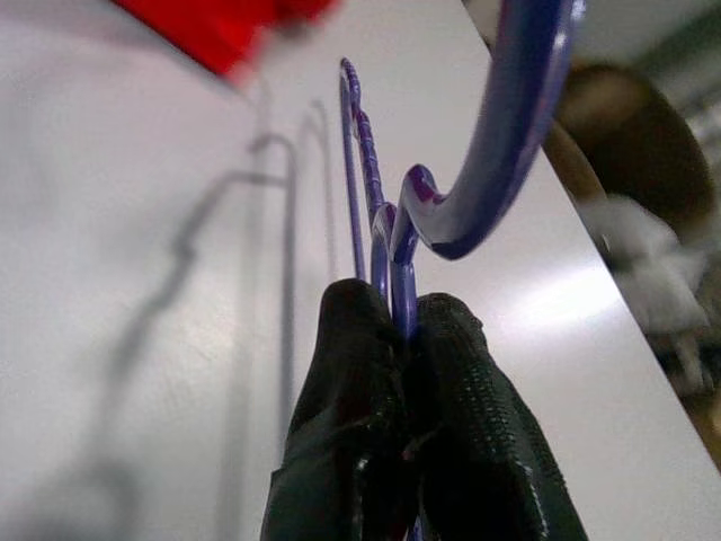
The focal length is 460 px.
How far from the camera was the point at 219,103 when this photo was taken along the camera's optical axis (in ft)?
0.684

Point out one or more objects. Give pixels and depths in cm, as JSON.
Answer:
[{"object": "hook", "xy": [506, 124], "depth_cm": 6.5}]

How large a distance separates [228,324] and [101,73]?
109 mm

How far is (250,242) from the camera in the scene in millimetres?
188

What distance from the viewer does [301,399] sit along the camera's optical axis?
6.9 centimetres

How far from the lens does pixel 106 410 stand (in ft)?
0.427

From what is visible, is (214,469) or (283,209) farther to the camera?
(283,209)

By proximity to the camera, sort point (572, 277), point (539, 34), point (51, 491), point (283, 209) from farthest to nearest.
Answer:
point (572, 277), point (283, 209), point (51, 491), point (539, 34)

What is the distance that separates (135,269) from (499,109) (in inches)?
5.17

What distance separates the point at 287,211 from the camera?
20.9cm

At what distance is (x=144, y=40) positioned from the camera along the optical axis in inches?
7.67

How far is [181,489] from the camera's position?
0.134m

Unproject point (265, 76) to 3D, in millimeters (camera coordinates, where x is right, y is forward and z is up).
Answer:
(-51, 237, 100)

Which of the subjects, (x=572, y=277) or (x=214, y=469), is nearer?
(x=214, y=469)

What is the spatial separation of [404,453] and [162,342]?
111 millimetres

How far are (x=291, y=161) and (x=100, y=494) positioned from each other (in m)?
0.156

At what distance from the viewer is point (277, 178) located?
21.3cm

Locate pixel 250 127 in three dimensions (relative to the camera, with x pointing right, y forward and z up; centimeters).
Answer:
(-5.3, 21.5, 6.7)
